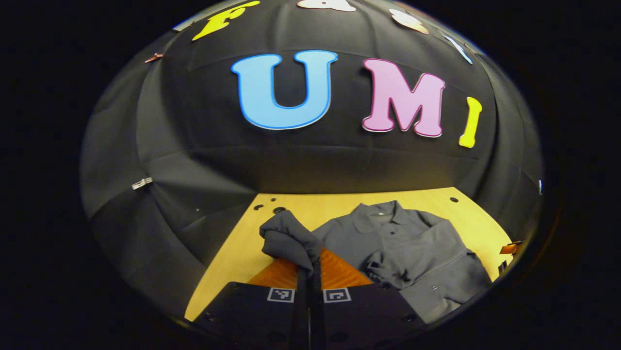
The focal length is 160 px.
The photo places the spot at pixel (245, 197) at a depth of 68.7 cm.
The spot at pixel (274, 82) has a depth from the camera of 38.9 cm.
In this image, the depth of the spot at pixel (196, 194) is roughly 55.3 cm.
